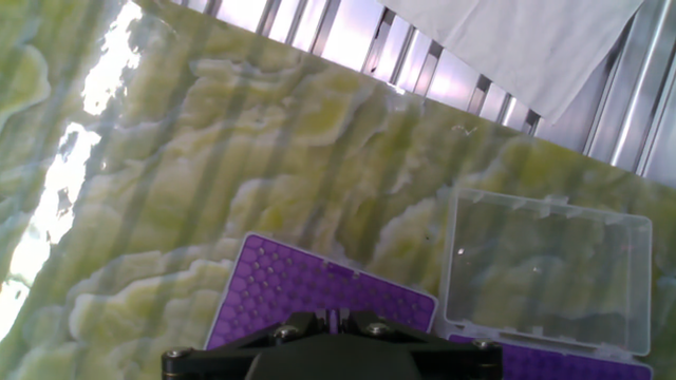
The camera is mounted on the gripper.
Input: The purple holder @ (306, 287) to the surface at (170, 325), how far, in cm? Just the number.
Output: 11.2
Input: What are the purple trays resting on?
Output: They are resting on a glossy yellow-green surface with a marbled look.
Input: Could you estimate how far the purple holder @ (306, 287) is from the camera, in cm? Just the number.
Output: 28.6
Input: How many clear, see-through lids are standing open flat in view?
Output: Just one
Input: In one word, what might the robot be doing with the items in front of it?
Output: Sorting
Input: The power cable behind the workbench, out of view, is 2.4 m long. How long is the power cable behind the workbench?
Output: The power cable is 2.4 m long.
